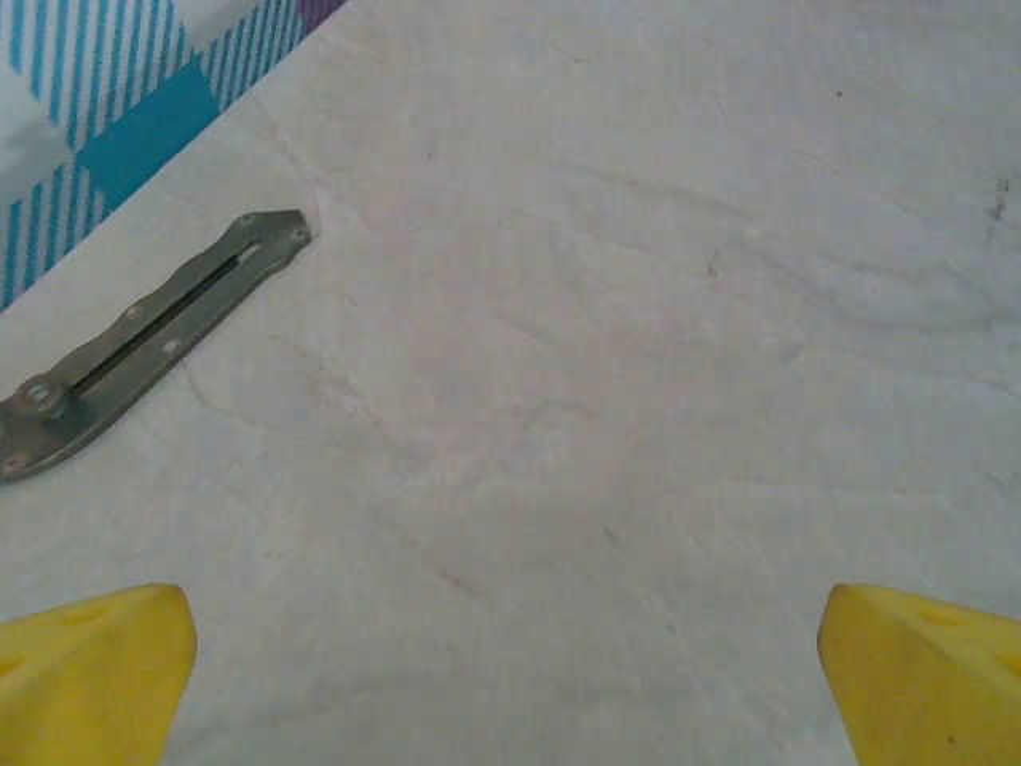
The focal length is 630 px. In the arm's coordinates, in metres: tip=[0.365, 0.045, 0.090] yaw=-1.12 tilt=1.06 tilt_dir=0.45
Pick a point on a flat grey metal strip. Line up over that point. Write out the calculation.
Flat grey metal strip: at (152, 339)
Going straight down, the gripper lands at: (503, 696)
Error right in the picture ≈ -0.115 m
Error up in the picture ≈ 0.105 m
Picture right, in the arm's axes = (cos(yaw), sin(yaw)) = (cos(-1.12), sin(-1.12)) = (0.436, -0.900)
Picture up, in the arm's axes = (-sin(yaw), cos(yaw)) = (0.900, 0.436)
Move = error right × picture right + error up × picture up = -0.115 × (0.436, -0.900) + 0.105 × (0.900, 0.436) = (0.044, 0.149) m
New position = tip + move = (0.365, 0.045) + (0.044, 0.149) = (0.409, 0.194) m
Length of the move = √(0.044² + 0.149²) = 0.155 m
Lined up already (within 0.02 m)? 0.155 ≥ 0.02, so no
